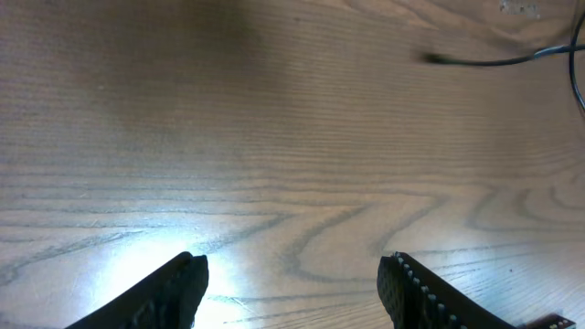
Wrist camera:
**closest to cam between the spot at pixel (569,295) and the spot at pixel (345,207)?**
the spot at pixel (345,207)

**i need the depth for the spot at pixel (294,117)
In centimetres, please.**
25.0cm

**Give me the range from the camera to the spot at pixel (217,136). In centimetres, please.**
22.5cm

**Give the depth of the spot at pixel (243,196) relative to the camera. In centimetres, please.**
23.8cm

